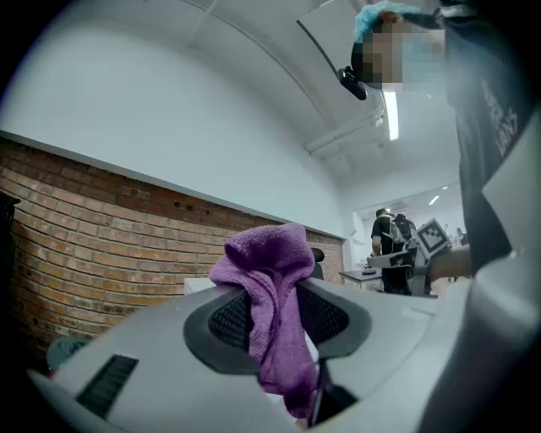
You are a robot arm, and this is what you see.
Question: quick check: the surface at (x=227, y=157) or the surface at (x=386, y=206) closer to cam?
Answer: Looks like the surface at (x=227, y=157).

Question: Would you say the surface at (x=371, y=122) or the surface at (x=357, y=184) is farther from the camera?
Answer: I'd go with the surface at (x=357, y=184).

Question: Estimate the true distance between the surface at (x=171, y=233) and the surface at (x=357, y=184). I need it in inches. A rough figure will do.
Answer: Around 140 in, point to point.

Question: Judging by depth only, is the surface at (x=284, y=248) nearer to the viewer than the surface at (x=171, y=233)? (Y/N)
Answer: Y

